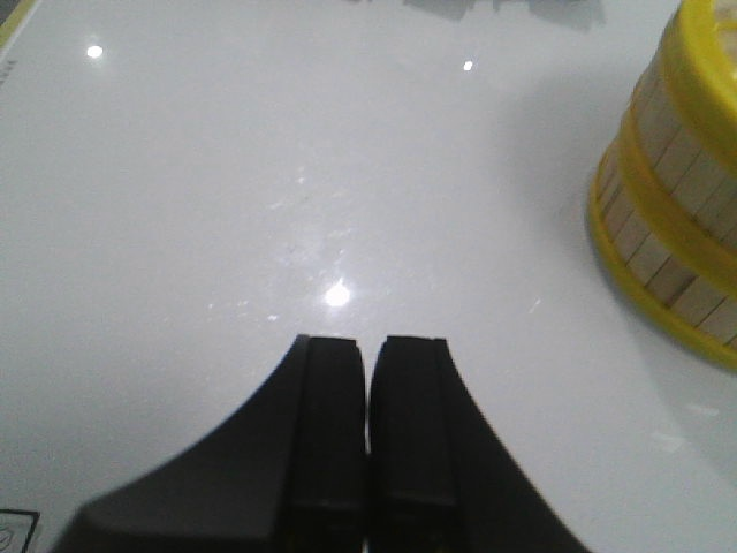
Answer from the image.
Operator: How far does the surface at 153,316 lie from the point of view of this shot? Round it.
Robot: 13 in.
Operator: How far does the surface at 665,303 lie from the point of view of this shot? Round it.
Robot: 13 in.
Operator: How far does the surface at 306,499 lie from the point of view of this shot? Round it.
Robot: 3 in.
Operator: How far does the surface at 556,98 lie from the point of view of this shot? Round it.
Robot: 19 in.
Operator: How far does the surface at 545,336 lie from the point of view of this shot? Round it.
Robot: 14 in.
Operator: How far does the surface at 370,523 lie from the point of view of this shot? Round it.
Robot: 3 in.
